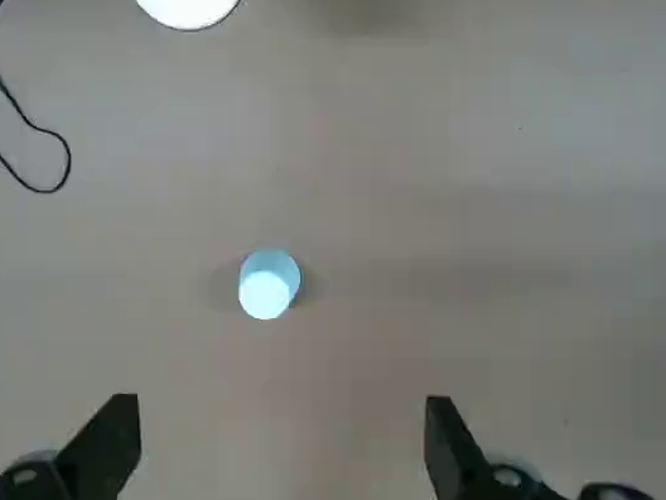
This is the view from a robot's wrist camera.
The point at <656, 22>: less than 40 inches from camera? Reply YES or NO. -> YES.
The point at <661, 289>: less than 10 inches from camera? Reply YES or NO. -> NO.
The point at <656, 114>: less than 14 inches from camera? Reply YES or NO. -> NO.
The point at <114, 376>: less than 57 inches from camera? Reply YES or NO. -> YES.
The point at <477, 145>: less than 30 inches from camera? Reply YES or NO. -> YES.
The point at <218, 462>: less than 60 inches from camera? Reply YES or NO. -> YES.
